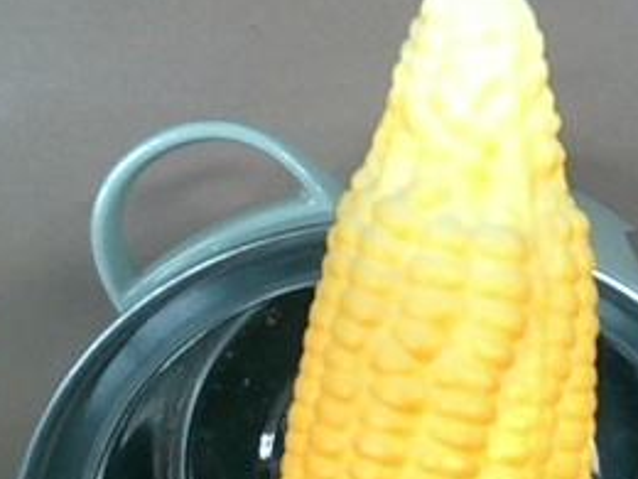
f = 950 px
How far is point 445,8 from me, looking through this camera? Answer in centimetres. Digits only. 13.3
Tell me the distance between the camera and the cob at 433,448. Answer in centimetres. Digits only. 12.5
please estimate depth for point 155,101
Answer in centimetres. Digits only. 40.0
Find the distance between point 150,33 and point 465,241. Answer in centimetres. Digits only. 29.6
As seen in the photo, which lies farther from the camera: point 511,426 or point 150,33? point 150,33
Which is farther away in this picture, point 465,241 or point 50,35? point 50,35
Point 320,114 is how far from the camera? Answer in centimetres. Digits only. 38.7
